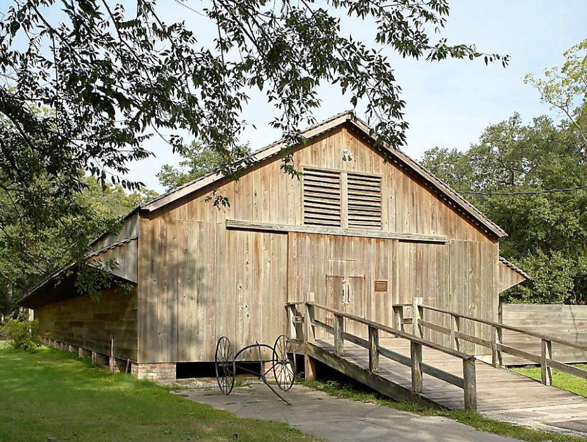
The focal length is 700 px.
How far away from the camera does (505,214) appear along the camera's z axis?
3328 cm

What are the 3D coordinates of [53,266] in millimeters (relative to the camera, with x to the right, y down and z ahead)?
(-3641, 696, 10711)

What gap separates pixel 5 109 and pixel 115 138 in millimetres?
1370

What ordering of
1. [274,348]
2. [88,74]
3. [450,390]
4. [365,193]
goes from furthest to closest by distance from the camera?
[365,193]
[274,348]
[450,390]
[88,74]

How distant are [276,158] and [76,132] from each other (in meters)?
7.52

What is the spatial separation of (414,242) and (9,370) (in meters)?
10.6

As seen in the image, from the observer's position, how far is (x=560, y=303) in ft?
99.1

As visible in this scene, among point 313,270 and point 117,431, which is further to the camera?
point 313,270

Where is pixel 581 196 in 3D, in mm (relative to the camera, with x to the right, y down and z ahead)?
(12491, -1081, 30547)

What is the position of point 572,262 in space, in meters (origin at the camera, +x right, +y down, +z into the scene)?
(12.08, 1.81, 30.47)

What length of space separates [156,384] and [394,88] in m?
8.78

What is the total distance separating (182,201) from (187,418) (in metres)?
6.15

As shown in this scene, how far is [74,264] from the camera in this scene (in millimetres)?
10148

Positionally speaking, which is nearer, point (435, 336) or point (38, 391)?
point (38, 391)

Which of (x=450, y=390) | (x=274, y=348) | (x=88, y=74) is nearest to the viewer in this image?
(x=88, y=74)

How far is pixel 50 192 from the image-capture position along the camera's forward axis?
989cm

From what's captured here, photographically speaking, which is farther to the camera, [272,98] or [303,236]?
[303,236]

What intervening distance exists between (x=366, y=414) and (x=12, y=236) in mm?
5934

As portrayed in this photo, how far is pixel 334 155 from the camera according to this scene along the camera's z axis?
56.6 feet

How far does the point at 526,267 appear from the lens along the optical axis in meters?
30.7

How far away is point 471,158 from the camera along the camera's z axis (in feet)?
148

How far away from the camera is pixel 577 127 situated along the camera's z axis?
34.3m

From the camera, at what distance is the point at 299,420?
10445 millimetres
